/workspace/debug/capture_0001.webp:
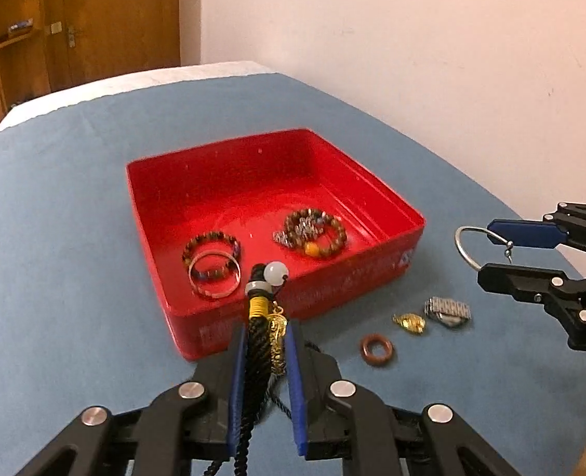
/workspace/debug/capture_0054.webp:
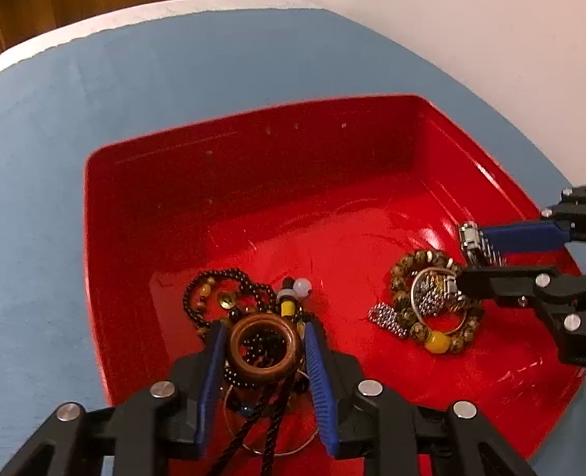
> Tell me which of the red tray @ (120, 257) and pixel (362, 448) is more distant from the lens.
the red tray @ (120, 257)
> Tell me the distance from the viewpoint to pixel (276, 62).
~39.1 cm
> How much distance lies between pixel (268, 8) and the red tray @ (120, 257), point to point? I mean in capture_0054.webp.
~77.0 cm
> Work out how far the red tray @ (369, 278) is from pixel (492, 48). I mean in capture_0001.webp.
~54.5 cm
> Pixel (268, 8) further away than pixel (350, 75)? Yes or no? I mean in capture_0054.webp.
yes
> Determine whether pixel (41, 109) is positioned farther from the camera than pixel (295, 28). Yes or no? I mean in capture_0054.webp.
no
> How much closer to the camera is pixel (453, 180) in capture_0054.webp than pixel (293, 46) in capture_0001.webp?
76.2 cm
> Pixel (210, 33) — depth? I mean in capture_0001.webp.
~156.6 cm
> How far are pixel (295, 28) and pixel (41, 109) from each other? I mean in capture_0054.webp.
~48.1 cm
